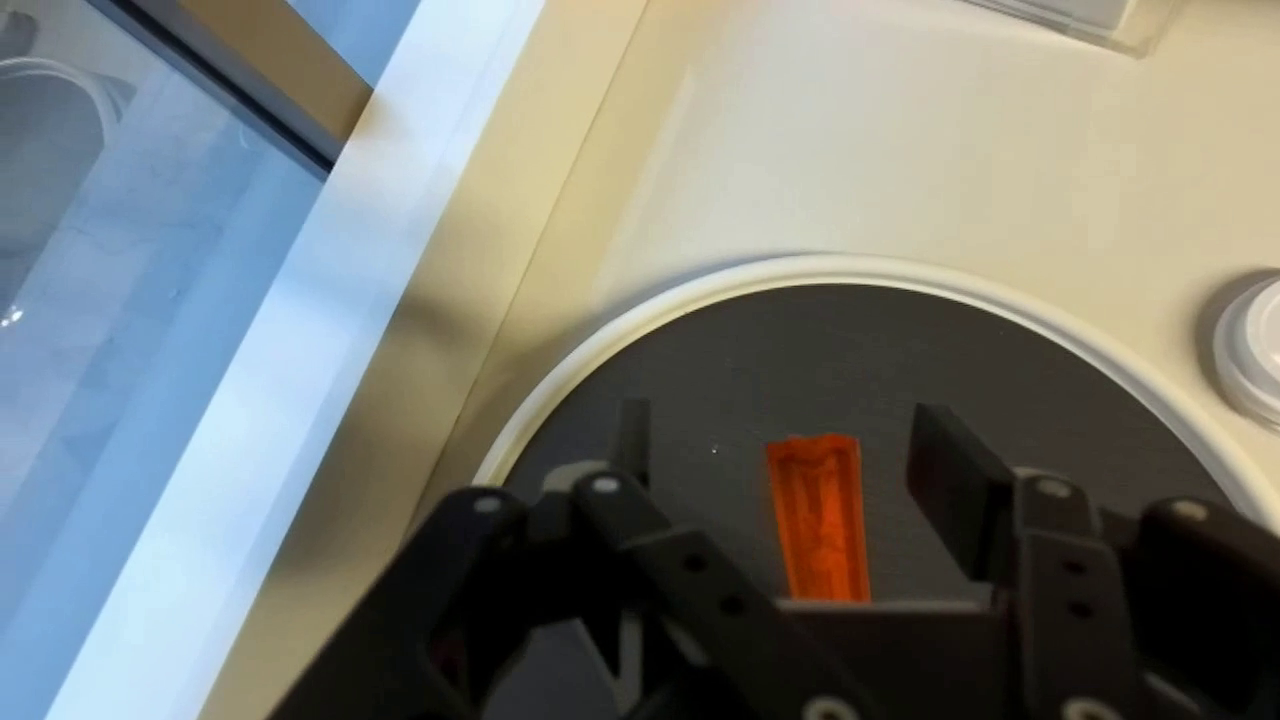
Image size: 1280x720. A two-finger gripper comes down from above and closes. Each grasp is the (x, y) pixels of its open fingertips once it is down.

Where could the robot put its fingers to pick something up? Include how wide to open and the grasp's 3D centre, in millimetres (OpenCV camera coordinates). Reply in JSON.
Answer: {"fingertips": [[757, 519], [885, 515]], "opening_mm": 64, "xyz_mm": [89, 79, 377]}

